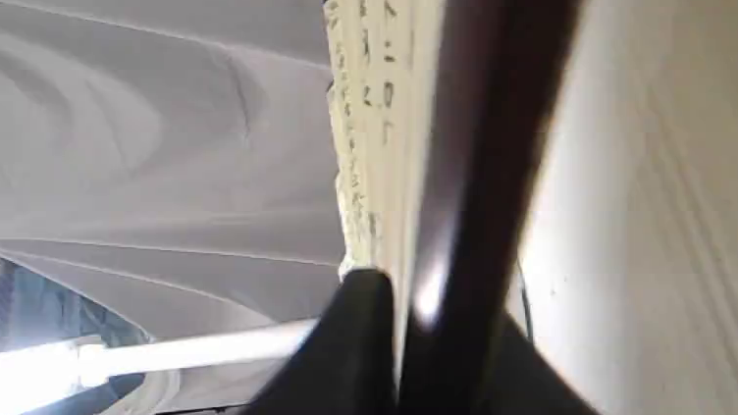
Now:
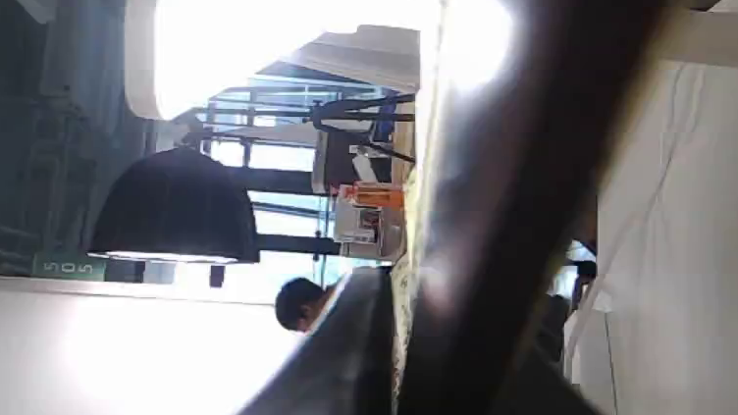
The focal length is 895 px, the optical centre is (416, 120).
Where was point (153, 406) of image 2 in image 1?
out of view
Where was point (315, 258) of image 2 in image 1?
out of view
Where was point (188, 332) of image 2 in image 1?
out of view
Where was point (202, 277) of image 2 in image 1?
out of view
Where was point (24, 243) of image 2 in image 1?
out of view
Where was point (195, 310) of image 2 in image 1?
out of view
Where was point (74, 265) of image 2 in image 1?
out of view
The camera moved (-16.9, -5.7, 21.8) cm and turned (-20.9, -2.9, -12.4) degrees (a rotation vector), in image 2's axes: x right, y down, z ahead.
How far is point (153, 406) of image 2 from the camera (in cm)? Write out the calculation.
Match in image 1: out of view, so can't triangulate
Depth by eye ≈ 396.2 cm
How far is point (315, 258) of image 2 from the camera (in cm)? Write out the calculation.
Match in image 1: out of view, so can't triangulate
Depth by eye ≈ 456.5 cm
